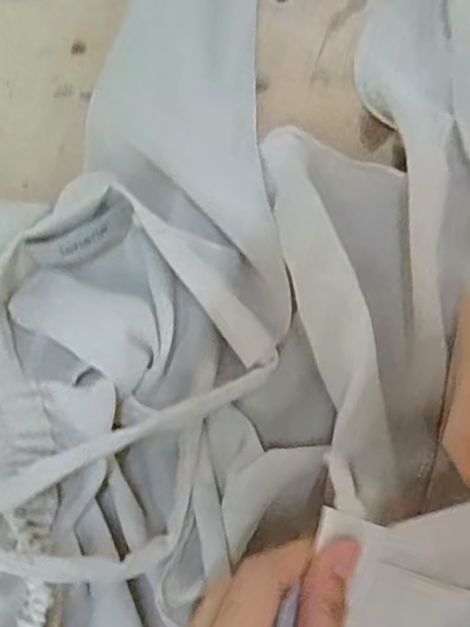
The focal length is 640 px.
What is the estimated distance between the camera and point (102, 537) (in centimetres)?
27.2

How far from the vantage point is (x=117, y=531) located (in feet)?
0.90

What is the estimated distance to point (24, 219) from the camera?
0.33 metres

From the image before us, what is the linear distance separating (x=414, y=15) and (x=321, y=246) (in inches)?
6.21

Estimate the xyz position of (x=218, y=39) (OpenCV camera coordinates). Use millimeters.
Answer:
(-4, -138, 387)

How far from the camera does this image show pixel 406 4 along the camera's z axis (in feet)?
1.28

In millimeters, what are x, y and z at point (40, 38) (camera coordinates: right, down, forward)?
(-102, -141, 409)

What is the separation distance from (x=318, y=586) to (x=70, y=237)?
0.18 meters

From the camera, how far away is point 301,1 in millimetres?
405

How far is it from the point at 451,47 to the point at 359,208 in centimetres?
11.1

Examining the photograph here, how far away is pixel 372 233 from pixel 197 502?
0.16m

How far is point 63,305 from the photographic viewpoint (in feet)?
0.97

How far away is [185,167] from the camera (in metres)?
0.34

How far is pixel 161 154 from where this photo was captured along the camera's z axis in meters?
0.35

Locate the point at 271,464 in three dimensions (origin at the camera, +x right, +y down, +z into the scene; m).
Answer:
(0.018, 0.070, 0.278)

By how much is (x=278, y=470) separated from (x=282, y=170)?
150mm

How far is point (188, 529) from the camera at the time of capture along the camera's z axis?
0.893ft
